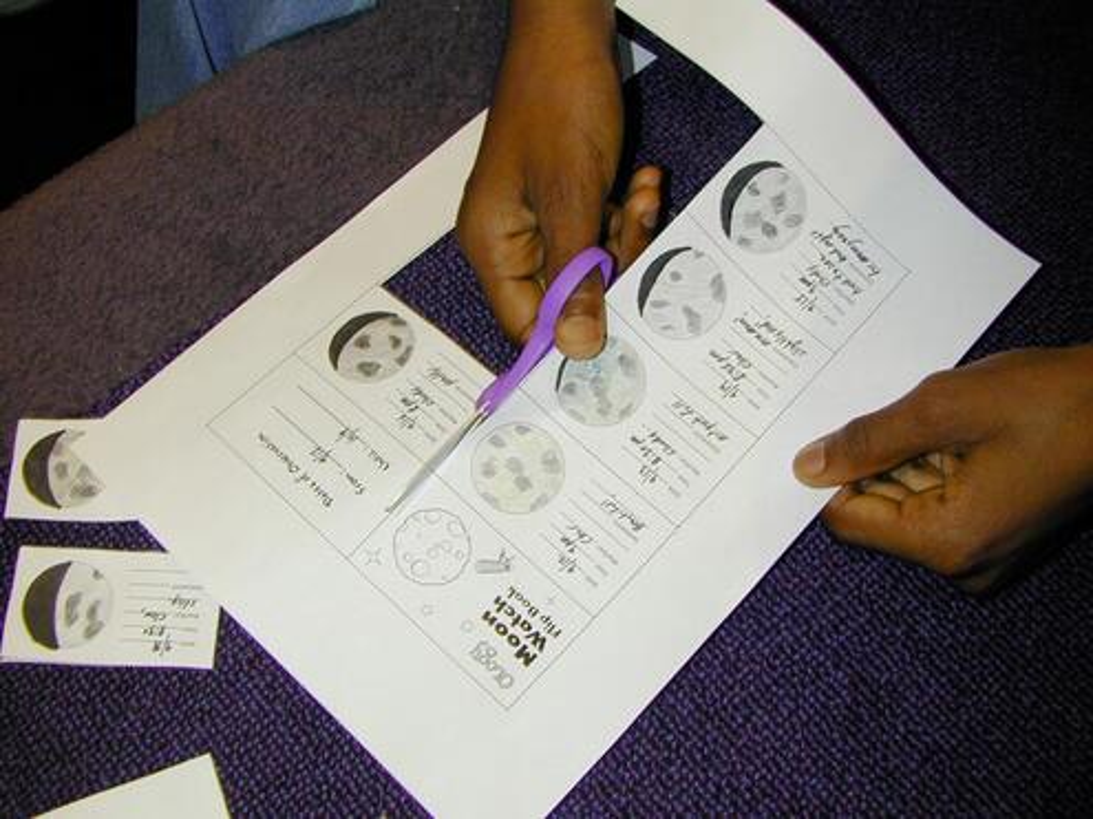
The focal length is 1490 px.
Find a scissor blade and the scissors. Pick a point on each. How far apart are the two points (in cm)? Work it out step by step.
Scissor blade: at (438, 458), depth: about 52.5 cm
Scissors: at (522, 360), depth: about 52.1 cm
Gap across the image: about 4.5 cm
Depth gap = 52.5 - 52.1 = 0.4 cm
Straight-line distance = sqrt(gap across the image^2 + depth gap^2) = sqrt(4.5^2 + 0.4^2) = 4.5 cm
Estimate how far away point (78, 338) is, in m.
0.552
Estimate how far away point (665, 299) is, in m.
0.530
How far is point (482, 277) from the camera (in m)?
0.545
